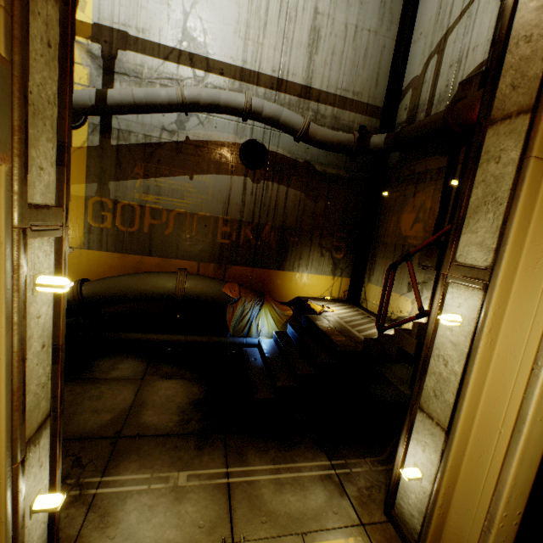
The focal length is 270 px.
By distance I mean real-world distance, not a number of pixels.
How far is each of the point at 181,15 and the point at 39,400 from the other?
29.2 ft

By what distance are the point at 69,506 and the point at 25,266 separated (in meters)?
2.94

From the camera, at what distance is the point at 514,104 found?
239 cm

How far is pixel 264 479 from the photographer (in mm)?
3533

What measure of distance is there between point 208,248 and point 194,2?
20.5ft

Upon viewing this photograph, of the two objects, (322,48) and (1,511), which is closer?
(1,511)

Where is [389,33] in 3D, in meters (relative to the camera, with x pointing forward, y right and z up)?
(8.10, 3.53, 7.10)

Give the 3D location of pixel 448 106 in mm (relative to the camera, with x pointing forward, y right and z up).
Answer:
(5254, 3423, 3193)

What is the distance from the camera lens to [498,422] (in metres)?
2.20

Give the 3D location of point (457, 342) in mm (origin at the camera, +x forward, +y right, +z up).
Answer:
(2680, 1838, -699)

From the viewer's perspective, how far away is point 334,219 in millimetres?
8766

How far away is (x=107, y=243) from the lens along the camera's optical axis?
7426mm

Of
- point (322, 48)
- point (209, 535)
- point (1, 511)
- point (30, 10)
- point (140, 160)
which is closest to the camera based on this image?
point (30, 10)

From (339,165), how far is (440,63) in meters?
3.25

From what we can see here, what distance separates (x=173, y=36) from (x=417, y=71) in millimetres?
6535

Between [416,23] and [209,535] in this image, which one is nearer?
[209,535]

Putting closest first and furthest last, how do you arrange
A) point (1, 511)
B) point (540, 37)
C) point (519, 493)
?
1. point (1, 511)
2. point (519, 493)
3. point (540, 37)

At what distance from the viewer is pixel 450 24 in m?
6.50

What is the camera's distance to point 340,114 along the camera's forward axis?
821cm

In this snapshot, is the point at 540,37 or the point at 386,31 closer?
the point at 540,37

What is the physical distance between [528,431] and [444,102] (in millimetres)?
7225

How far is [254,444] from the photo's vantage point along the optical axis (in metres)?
4.09

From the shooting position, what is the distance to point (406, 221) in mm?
7223
